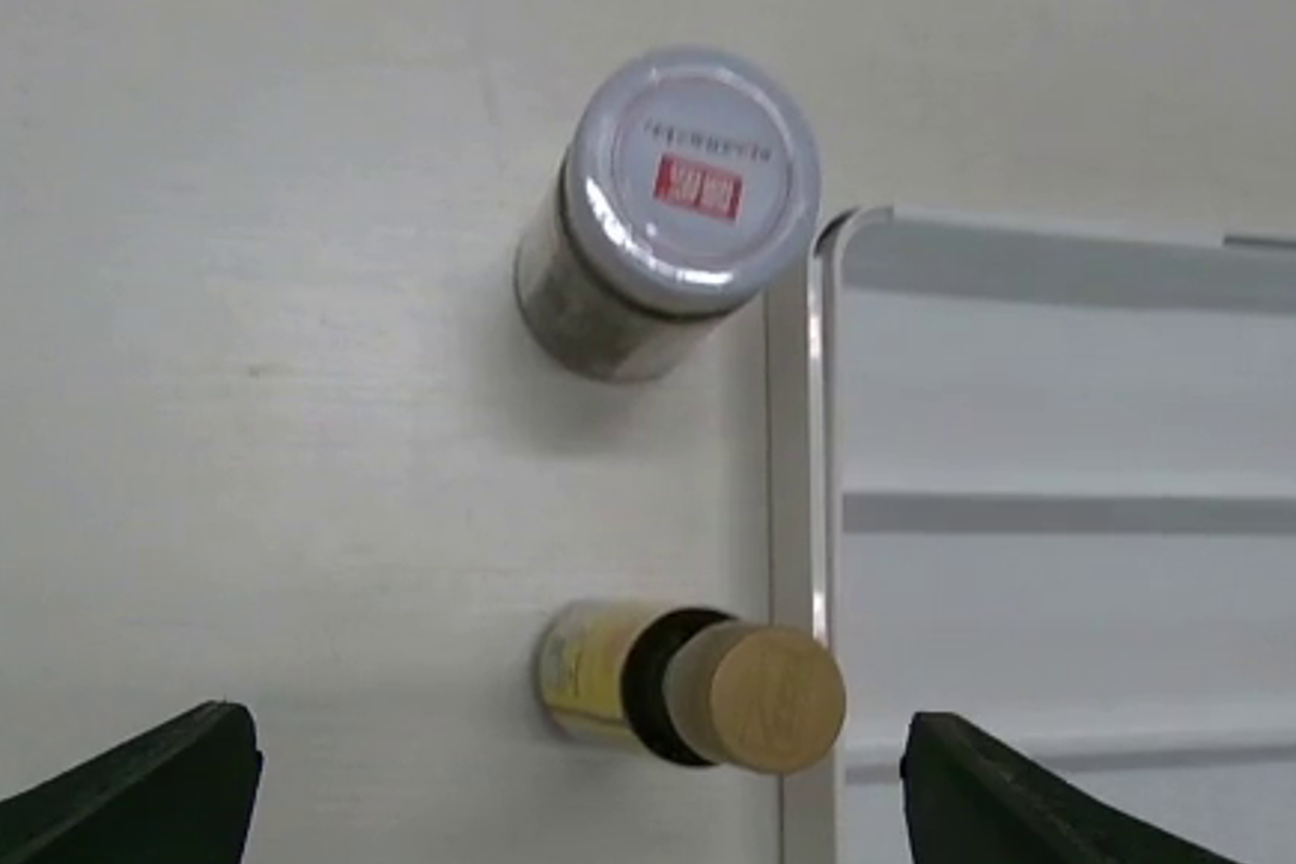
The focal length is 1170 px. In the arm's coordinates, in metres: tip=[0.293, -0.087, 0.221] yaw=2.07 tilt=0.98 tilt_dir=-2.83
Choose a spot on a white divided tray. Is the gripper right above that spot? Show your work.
White divided tray: pixel (1178, 510)
Where the gripper would land: (419, 703)
Error right in the image: about 0.261 m
Error up in the image: about 0.065 m
Image right, in the arm's axes = (cos(yaw), sin(yaw)) = (cos(2.07), sin(2.07)) = (-0.479, 0.878)
Image up, in the arm's axes = (-sin(yaw), cos(yaw)) = (-0.878, -0.479)
Move = error right * image right + error up * image up = 0.261 * (-0.479, 0.878) + 0.065 * (-0.878, -0.479) = (-0.182, 0.198) m
Goal = tip + move = (0.293, -0.087) + (-0.182, 0.198) = (0.111, 0.111) m
Length of the move = sqrt((-0.182)^2 + 0.198^2) = 0.269 m
Lined up (within 0.02 m)? 0.269 >= 0.02, so no
